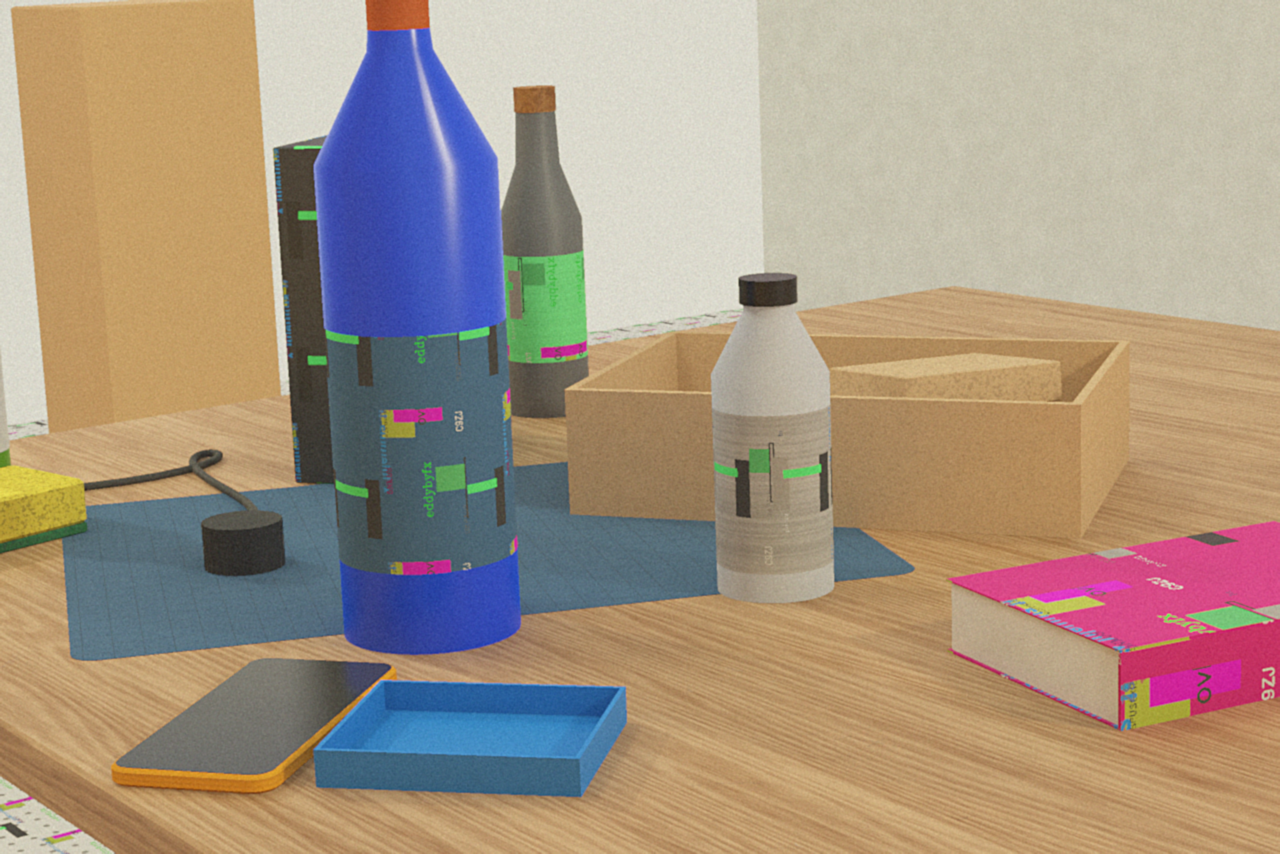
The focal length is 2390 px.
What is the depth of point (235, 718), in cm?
103.9
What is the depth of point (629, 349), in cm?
195.0
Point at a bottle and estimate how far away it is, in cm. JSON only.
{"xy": [416, 353], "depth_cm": 111.7}
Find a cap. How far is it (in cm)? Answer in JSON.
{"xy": [243, 543], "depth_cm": 129.7}
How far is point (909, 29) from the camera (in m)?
6.232
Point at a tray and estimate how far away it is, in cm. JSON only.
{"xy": [473, 738], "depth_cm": 101.7}
